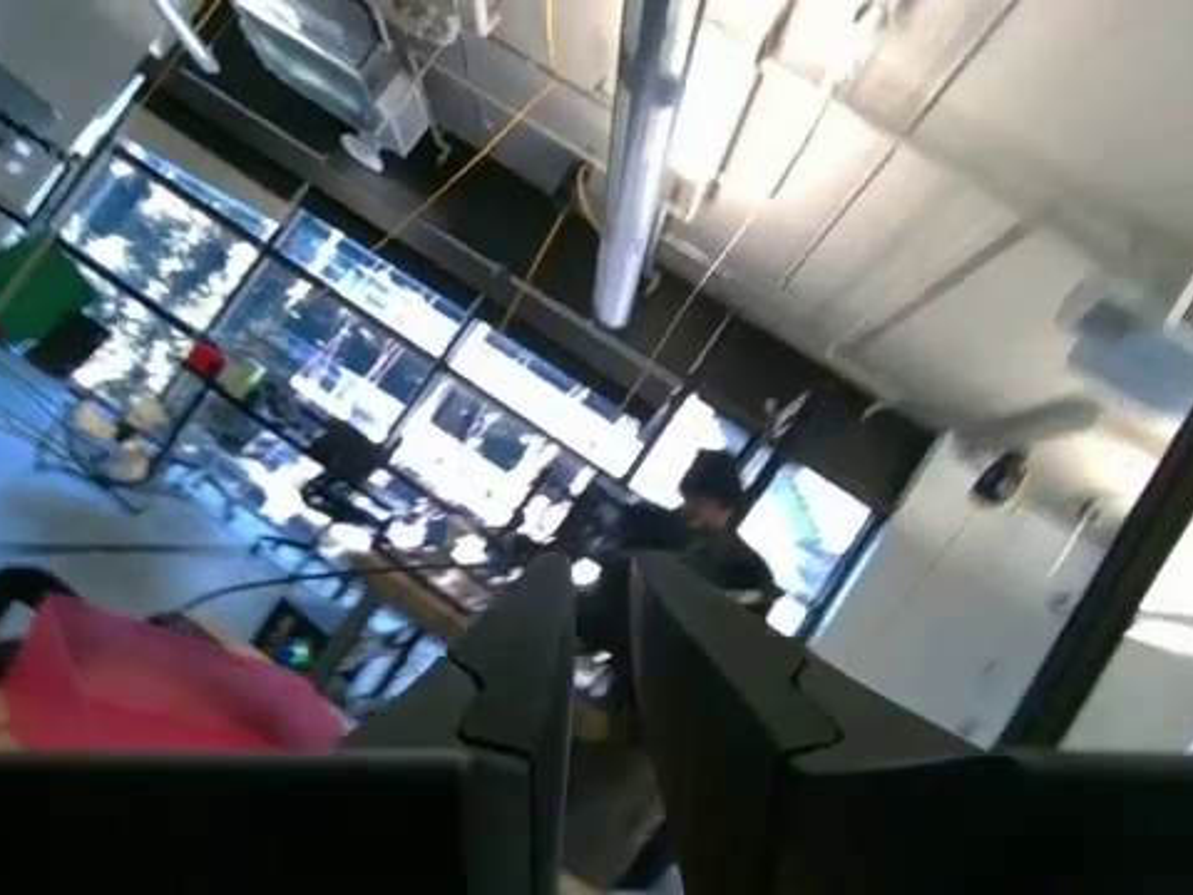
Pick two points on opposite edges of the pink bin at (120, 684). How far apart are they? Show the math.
Actual size ≈ 24.3 cm
Opposite edges: (8, 673), (299, 677)
Apparent size = √((299 − 8)² + (677 − 673)²) = 291 px
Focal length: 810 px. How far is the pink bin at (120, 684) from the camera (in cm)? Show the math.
Depth = focal length × actual size / apparent size = 810 × 24.3 / 291 = 67.6 cm
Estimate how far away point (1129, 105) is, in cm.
236.5
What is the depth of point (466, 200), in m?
5.212
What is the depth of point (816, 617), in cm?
478.8
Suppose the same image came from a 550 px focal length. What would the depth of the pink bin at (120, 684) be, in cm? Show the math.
Depth = focal length × actual size / apparent size = 550 × 24.3 / 291 = 45.9 cm
